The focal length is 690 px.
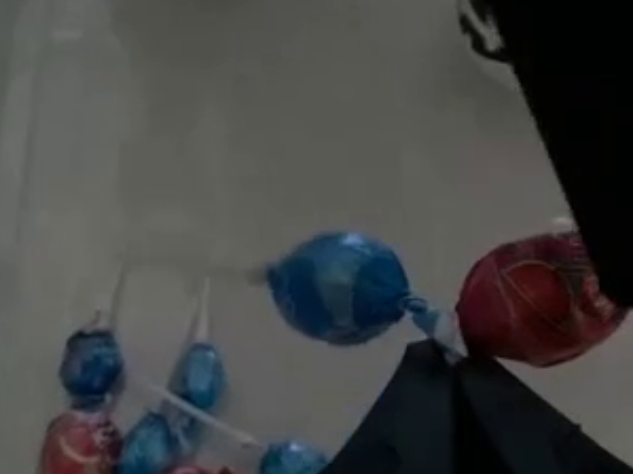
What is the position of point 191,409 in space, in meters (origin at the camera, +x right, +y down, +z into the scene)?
(-0.046, 0.065, 0.262)

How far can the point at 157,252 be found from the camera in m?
0.308

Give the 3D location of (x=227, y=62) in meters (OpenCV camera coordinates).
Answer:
(-0.046, -0.093, 0.376)

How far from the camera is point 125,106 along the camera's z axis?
13.76 inches

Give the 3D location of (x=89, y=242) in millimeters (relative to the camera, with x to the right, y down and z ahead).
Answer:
(-96, 2, 307)

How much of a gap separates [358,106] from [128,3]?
138 mm

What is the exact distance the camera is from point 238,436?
0.876 feet

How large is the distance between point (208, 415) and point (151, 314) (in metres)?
0.052

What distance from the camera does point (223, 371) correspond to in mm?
275

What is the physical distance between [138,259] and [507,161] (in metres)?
0.198

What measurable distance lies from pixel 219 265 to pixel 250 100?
0.101 metres

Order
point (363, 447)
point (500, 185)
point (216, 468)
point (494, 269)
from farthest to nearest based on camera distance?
point (500, 185), point (216, 468), point (494, 269), point (363, 447)

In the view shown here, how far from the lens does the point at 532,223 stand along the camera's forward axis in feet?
1.145

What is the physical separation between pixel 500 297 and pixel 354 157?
257 mm

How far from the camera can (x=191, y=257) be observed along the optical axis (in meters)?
0.310

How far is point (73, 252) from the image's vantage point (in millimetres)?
302

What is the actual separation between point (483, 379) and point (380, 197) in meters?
0.258

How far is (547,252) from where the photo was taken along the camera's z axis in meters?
0.104

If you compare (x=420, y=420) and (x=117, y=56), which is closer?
(x=420, y=420)

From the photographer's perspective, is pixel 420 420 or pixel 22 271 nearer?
pixel 420 420

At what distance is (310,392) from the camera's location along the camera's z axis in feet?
0.929

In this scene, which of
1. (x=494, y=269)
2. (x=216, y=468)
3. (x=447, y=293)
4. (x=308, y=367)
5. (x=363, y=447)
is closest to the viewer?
(x=363, y=447)

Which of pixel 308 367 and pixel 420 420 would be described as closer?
pixel 420 420
